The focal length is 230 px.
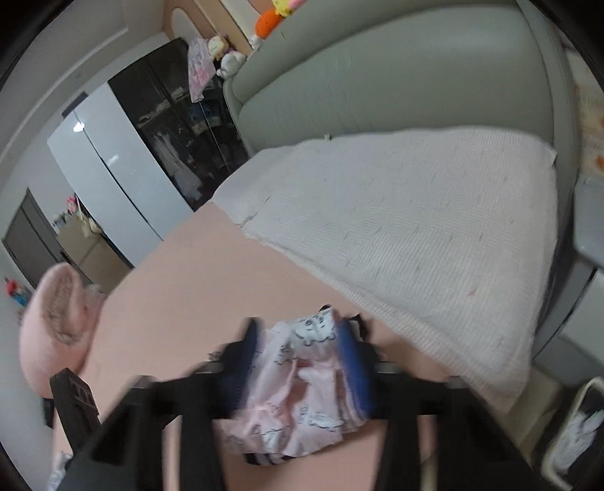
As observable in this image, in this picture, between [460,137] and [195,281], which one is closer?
[460,137]

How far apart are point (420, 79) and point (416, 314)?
0.442m

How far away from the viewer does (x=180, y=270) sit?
0.717 meters

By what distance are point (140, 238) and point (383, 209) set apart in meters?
2.018

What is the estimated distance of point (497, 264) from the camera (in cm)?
16.9

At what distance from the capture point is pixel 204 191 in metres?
1.874

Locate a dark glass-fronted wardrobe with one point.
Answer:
(177, 125)

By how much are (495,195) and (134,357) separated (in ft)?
2.941

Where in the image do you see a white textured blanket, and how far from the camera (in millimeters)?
(415, 241), 263 millimeters

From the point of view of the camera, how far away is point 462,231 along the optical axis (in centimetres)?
22.0

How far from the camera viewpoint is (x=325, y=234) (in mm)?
395

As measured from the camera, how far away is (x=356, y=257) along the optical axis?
31.9 centimetres

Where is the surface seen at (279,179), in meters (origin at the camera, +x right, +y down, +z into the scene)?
(-0.064, -0.250, 0.673)

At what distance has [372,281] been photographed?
0.926ft

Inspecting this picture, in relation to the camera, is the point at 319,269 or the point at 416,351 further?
the point at 319,269

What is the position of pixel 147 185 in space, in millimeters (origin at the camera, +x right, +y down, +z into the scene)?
(-1290, -638, 1554)

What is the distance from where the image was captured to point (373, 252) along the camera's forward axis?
300mm

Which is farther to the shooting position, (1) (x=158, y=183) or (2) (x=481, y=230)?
(1) (x=158, y=183)

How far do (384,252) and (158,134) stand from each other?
6.724 ft
